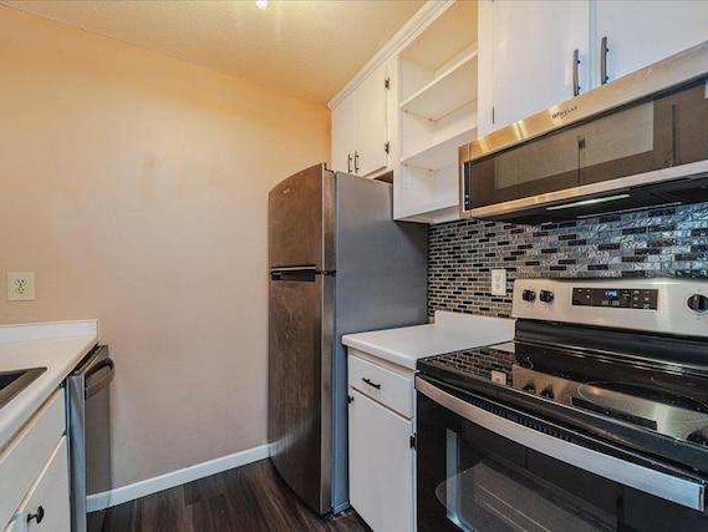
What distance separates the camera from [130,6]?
5.07 ft

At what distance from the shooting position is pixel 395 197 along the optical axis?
174 centimetres

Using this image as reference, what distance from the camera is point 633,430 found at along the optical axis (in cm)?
59

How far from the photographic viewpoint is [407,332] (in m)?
1.64

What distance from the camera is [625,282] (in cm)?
103

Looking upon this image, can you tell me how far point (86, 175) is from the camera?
5.64 ft

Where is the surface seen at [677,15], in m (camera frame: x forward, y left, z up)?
(0.78, -0.78, 0.60)

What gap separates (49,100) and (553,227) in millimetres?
2382

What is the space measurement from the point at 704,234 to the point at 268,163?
2093 millimetres

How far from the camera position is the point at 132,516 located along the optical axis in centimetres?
165

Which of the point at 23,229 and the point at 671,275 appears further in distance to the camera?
the point at 23,229

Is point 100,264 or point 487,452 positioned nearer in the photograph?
point 487,452

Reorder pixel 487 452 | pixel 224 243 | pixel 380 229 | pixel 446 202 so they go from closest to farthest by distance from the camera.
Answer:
pixel 487 452
pixel 446 202
pixel 380 229
pixel 224 243

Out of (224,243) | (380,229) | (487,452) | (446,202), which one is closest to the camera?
(487,452)

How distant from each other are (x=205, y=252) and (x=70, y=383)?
0.97 m

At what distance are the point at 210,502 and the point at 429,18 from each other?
8.41 ft

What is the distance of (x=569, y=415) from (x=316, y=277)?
1.12m

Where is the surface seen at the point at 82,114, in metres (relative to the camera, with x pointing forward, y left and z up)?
(1.71, 1.35, 0.76)

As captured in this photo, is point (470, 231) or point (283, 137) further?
point (283, 137)

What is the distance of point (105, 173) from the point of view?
1.76 m

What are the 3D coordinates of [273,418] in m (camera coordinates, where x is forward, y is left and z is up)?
(2.03, 0.48, -0.91)

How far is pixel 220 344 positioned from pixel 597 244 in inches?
76.9

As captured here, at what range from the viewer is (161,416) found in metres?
1.86
